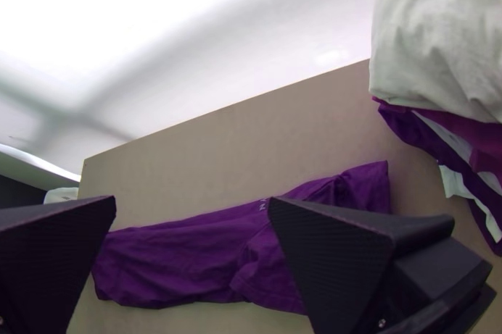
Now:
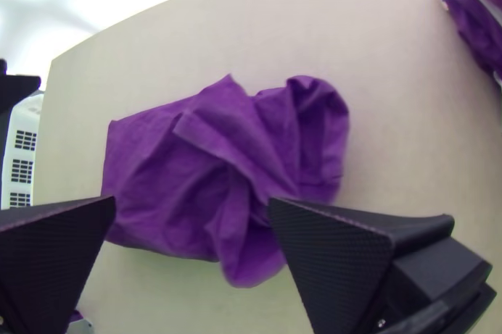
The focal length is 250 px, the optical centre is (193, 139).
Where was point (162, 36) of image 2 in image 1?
[178, 156]
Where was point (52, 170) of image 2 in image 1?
hidden
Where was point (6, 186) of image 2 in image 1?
hidden
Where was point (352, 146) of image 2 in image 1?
hidden
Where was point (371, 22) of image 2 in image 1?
[328, 137]
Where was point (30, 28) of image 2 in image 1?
[66, 132]
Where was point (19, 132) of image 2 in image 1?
hidden
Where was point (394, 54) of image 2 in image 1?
[345, 161]
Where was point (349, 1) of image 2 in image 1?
[312, 122]
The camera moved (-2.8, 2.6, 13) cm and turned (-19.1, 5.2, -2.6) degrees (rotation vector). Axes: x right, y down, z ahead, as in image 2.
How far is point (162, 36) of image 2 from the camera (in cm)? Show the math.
Same point in image 1: (178, 156)
Lens distortion: too large to triangulate
Estimated depth ~ 38.3 cm
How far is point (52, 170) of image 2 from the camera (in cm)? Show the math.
Same point in image 1: hidden, so can't triangulate
Estimated depth ~ 54.0 cm
